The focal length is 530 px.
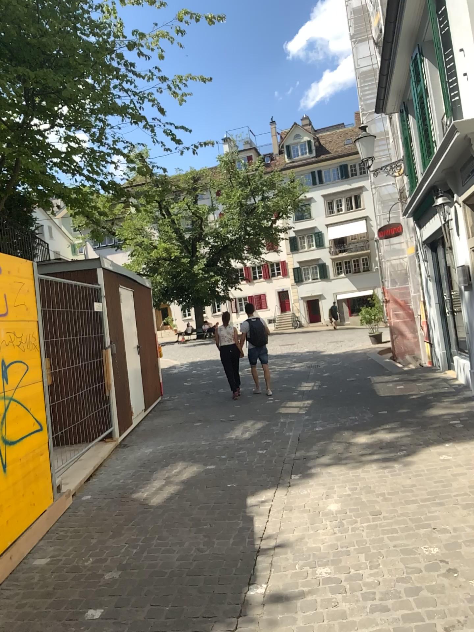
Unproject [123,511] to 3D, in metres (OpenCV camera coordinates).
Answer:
(-0.94, 1.61, 4.34)

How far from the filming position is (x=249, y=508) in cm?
405

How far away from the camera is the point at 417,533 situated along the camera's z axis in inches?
125

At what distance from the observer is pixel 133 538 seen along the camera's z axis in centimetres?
378

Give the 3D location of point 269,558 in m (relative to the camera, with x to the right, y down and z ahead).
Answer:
(0.19, 1.47, 3.20)

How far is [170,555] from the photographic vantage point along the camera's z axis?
11.3 feet

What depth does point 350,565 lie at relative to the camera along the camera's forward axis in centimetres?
293

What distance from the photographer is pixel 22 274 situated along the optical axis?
159 inches

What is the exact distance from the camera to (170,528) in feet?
12.7

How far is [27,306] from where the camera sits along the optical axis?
13.3 ft

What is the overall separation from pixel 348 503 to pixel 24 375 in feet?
8.32

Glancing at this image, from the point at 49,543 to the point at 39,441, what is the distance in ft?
2.43

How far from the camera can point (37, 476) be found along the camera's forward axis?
4.04m

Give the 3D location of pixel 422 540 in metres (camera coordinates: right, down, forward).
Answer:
(1.06, 1.31, 3.06)
